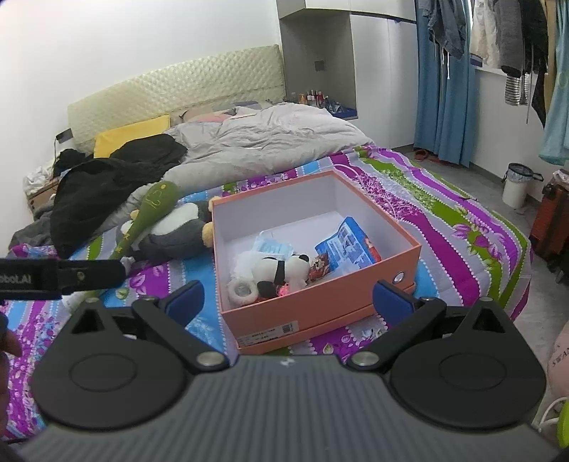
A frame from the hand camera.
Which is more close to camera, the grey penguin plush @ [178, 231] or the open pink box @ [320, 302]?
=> the open pink box
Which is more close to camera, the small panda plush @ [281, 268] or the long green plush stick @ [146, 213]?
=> the small panda plush
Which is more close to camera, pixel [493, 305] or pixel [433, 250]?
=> pixel [493, 305]
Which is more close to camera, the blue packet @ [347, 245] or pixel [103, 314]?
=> pixel [103, 314]
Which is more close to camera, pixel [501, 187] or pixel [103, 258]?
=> pixel [103, 258]
